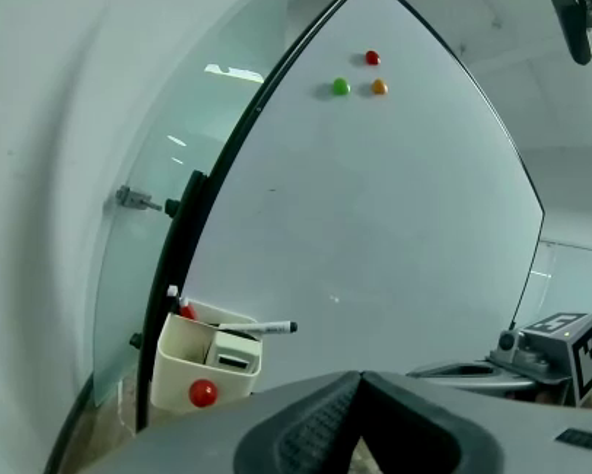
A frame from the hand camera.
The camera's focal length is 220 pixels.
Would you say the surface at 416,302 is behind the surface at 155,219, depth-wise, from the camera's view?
no

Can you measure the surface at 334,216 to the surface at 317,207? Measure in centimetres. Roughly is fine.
~3 cm

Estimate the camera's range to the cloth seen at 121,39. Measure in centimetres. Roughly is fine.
not in frame

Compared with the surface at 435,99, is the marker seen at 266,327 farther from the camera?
no

